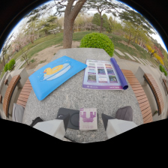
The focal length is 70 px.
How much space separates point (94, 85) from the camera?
0.316 m

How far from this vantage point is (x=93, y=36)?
1.294 meters

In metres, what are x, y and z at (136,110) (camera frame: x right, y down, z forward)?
(0.253, 0.126, 0.215)

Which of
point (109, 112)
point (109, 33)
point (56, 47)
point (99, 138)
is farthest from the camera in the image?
point (109, 33)

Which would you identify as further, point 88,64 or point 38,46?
point 38,46

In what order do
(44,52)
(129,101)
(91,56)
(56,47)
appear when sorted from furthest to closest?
(56,47)
(44,52)
(91,56)
(129,101)

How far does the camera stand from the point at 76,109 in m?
0.237

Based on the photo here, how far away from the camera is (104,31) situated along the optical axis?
3.455 meters

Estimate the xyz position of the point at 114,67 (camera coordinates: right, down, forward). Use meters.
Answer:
(0.209, -0.120, 0.408)

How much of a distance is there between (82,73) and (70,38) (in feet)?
8.358

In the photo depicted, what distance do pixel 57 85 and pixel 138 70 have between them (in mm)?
2009

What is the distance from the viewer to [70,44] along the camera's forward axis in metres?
2.376

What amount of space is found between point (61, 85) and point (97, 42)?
1.468m

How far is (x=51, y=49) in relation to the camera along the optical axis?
2.780m

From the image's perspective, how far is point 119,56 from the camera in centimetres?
238.9

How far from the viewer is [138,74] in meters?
1.340

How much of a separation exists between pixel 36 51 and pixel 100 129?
4904 mm

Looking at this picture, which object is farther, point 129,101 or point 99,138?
point 129,101

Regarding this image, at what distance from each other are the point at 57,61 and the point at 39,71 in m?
0.154

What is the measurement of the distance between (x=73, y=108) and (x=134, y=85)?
1044mm

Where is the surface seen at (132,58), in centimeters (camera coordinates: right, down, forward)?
(264.5, -142.3, 255.2)

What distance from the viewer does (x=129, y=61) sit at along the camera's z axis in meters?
2.335
